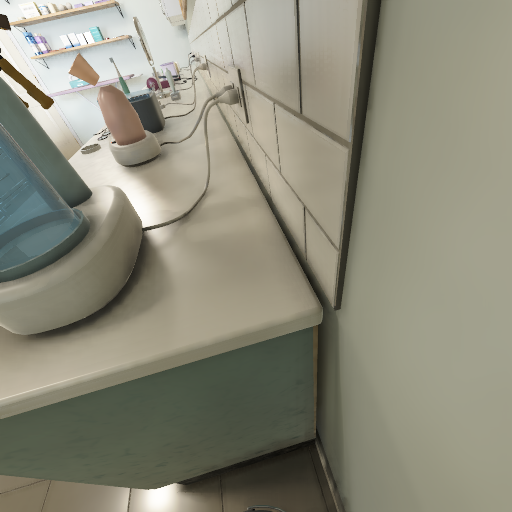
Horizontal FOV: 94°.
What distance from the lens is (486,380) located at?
0.088 m

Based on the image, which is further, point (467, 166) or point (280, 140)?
point (280, 140)

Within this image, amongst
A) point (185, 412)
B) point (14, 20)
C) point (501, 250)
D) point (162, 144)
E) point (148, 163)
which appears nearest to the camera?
point (501, 250)

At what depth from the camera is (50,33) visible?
9.758 ft

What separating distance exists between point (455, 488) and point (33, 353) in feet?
1.171

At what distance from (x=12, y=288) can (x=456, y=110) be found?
1.080 feet

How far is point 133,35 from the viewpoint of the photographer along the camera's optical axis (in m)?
3.141

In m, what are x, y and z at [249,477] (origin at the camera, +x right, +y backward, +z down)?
(-0.021, -0.761, 0.710)

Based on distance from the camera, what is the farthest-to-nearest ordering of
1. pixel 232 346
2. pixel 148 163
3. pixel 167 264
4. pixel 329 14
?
pixel 148 163, pixel 167 264, pixel 232 346, pixel 329 14

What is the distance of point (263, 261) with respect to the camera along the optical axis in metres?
0.287

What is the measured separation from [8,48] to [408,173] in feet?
16.389

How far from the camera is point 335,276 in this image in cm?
19.4

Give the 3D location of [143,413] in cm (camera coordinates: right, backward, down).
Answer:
(-15.6, -32.9, 21.8)

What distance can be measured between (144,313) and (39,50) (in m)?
4.542

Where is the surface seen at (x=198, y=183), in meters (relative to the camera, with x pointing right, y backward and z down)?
(-0.116, -0.478, -0.146)

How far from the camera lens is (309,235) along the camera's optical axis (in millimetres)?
232

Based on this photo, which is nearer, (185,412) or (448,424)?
(448,424)

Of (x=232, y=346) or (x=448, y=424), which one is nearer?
(x=448, y=424)

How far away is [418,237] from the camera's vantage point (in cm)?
10.1

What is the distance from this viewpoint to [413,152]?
9.2 cm

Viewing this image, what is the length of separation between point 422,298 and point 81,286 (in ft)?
0.936

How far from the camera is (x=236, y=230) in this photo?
1.120 ft

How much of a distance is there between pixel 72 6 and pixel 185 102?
3.356 m
